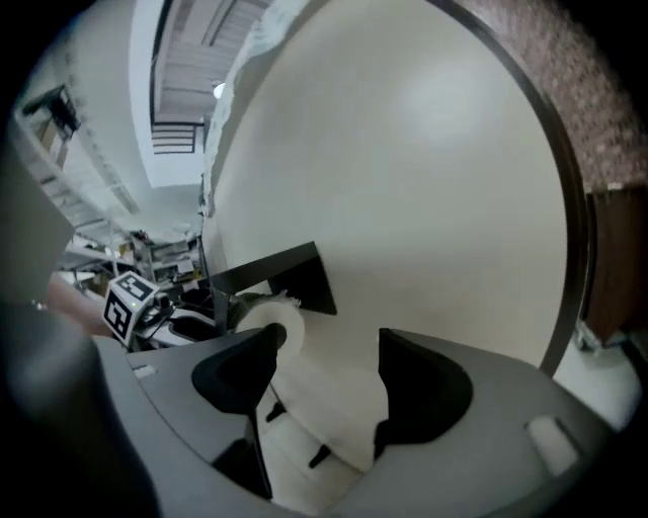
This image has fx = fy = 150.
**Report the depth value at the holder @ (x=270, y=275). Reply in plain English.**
The holder @ (x=270, y=275) lies at roughly 0.141 meters from the camera.

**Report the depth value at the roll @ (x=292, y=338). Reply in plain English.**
The roll @ (x=292, y=338) lies at roughly 0.188 meters from the camera.

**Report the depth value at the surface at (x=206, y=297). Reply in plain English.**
The surface at (x=206, y=297) lies at roughly 1.961 meters from the camera.

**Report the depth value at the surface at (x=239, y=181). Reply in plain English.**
The surface at (x=239, y=181) lies at roughly 0.333 meters from the camera.

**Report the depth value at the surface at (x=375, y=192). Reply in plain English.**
The surface at (x=375, y=192) lies at roughly 0.118 meters from the camera.

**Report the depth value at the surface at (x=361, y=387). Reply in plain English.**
The surface at (x=361, y=387) lies at roughly 0.178 meters from the camera.

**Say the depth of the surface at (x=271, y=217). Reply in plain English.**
The image puts the surface at (x=271, y=217) at a depth of 0.244 meters.

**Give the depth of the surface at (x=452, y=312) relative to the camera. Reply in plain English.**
The surface at (x=452, y=312) appears at a camera distance of 0.092 meters.

